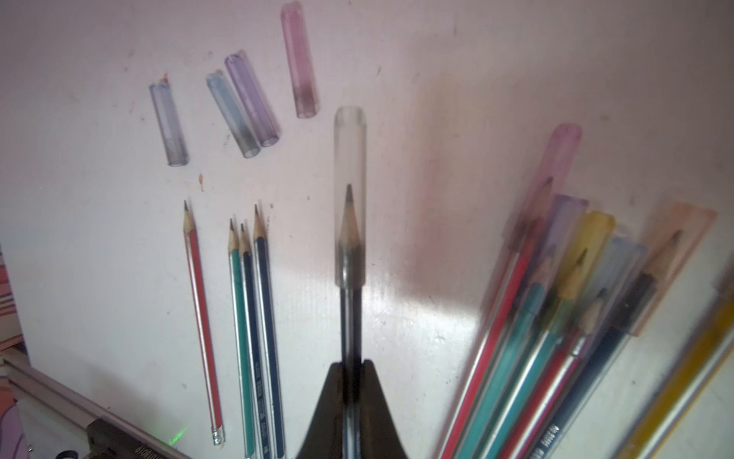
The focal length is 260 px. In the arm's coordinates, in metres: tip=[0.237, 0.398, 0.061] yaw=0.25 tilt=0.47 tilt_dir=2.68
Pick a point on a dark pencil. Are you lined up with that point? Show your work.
Dark pencil: pixel (352, 318)
Spot straight below the gripper: (389, 315)
Gap right in the picture ≈ 0.001 m
Gap up in the picture ≈ 0.024 m
Picture right, in the arm's axes = (cos(yaw), sin(yaw)) = (cos(0.25), sin(0.25)) = (0.969, 0.247)
Picture up, in the arm's axes = (-sin(yaw), cos(yaw)) = (-0.247, 0.969)
Move = gap right * picture right + gap up * picture up = 0.001 * (0.969, 0.247) + 0.024 * (-0.247, 0.969) = (-0.005, 0.024) m
Target = tip + move = (0.237, 0.398) + (-0.005, 0.024) = (0.232, 0.422) m
Distance to move = sqrt((-0.005)^2 + 0.024^2) = 0.025 m
Lined up (within 0.02 m)? 0.025 >= 0.02, so no
